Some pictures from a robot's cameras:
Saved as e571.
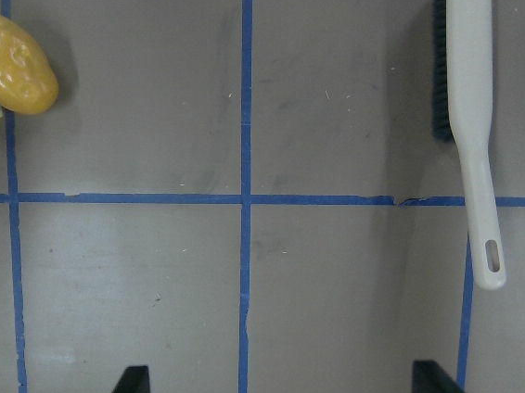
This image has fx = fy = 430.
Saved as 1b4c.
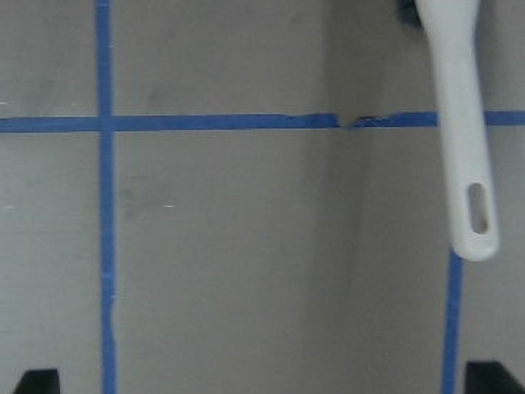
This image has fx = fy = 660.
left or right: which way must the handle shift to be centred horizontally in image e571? Left
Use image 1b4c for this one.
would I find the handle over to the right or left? Right
